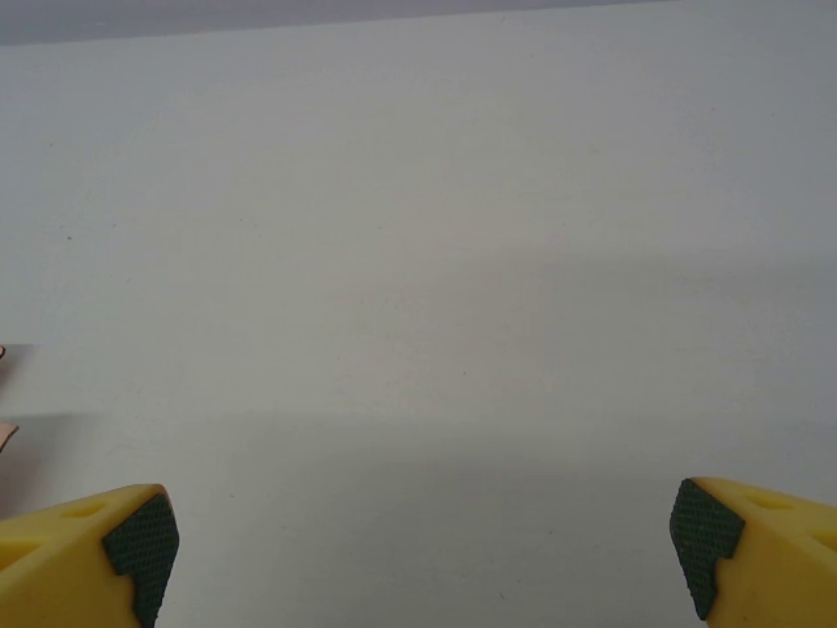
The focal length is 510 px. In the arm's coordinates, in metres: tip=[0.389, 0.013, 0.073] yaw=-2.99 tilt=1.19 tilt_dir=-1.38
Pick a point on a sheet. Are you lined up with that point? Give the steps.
Sheet: pixel (7, 436)
Spot straight below the gripper: (446, 585)
Gap right in the picture ≈ -0.145 m
Gap up in the picture ≈ 0.046 m
Picture right, in the arm's axes = (cos(yaw), sin(yaw)) = (cos(-2.99), sin(-2.99)) = (-0.989, -0.151)
Picture up, in the arm's axes = (-sin(yaw), cos(yaw)) = (0.151, -0.989)
Move = gap right · picture right + gap up · picture up = -0.145 · (-0.989, -0.151) + 0.046 · (0.151, -0.989) = (0.150, -0.024) m
Target = tip + move = (0.389, 0.013) + (0.150, -0.024) = (0.539, -0.011) m
Distance to move = √(0.150² + (-0.024)²) = 0.152 m
Lined up (within 0.02 m)? 0.152 ≥ 0.02, so no
